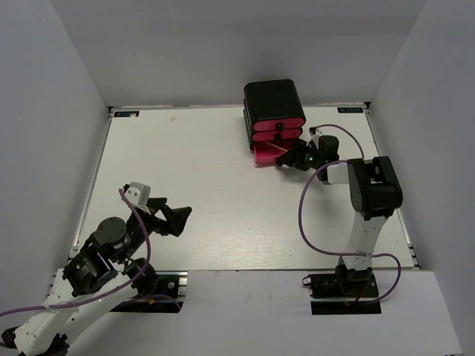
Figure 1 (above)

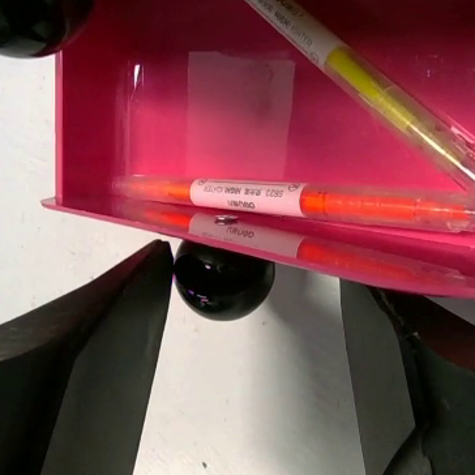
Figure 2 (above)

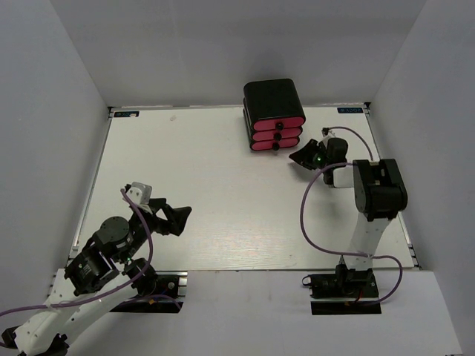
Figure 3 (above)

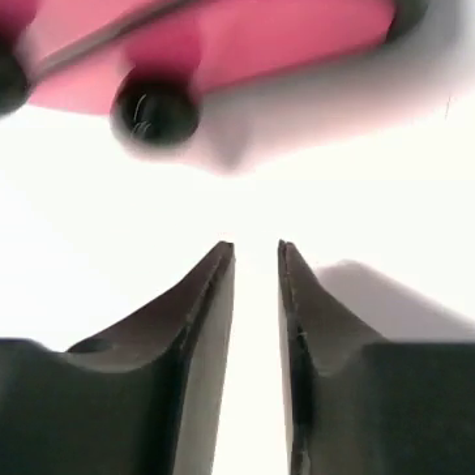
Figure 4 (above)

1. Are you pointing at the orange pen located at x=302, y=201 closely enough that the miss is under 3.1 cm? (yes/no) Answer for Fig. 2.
yes
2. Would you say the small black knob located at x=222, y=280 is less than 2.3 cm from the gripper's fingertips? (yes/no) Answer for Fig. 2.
yes
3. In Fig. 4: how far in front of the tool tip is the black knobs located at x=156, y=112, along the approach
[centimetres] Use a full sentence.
The approach-axis offset between the TCP and the black knobs located at x=156, y=112 is 5.4 cm.
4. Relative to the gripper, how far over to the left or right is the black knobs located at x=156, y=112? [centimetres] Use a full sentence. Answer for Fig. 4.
Relative to the jaws, the side-to-side position of the black knobs located at x=156, y=112 is 3.6 cm left.
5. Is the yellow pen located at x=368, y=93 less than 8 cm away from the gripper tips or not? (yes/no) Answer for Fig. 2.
yes
